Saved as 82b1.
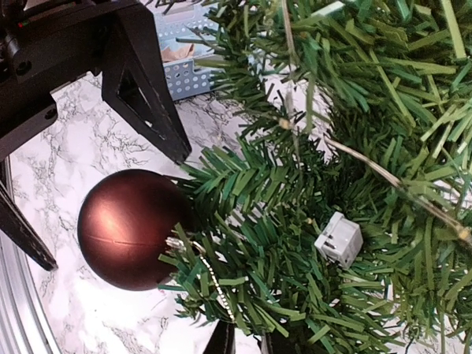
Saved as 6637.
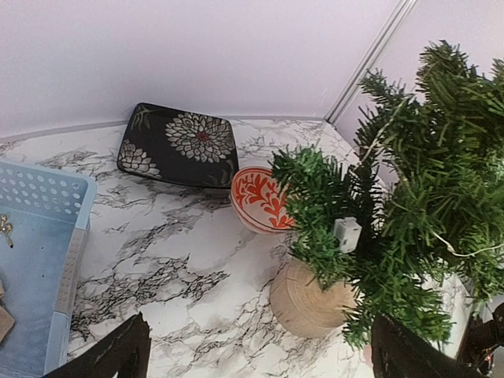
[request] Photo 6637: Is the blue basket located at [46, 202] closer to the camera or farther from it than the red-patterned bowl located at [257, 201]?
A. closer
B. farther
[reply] A. closer
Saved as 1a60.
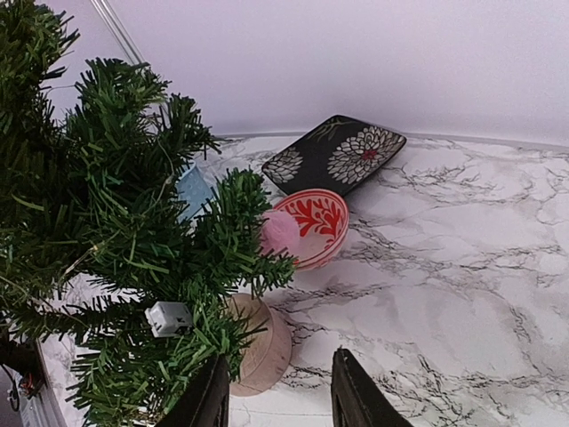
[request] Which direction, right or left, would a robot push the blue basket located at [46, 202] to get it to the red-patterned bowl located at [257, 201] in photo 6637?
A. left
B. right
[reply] B. right
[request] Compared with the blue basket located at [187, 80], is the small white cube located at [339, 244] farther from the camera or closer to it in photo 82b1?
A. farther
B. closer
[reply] B. closer
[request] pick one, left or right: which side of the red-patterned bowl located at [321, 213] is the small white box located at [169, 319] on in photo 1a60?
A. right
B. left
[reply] B. left
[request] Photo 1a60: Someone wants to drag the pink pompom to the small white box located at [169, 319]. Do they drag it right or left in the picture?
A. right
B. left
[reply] B. left
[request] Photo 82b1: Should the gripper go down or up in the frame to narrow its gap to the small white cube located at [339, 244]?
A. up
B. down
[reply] A. up
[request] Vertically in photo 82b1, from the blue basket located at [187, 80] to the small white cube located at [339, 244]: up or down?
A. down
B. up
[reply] A. down
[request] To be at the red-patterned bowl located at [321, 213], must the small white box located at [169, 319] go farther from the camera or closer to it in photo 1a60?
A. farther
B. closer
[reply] A. farther
